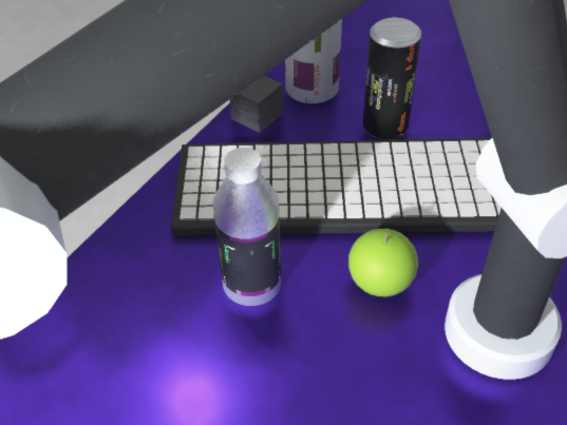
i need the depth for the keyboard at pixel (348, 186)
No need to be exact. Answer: 77 centimetres
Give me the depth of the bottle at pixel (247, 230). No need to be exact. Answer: 61 centimetres
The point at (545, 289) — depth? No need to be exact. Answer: 58 centimetres
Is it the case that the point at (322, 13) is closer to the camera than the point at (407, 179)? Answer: yep
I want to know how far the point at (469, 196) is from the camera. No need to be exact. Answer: 76 centimetres
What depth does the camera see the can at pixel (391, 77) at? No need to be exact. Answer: 78 centimetres
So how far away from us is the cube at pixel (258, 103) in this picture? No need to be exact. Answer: 83 centimetres
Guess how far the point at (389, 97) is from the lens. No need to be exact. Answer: 80 centimetres
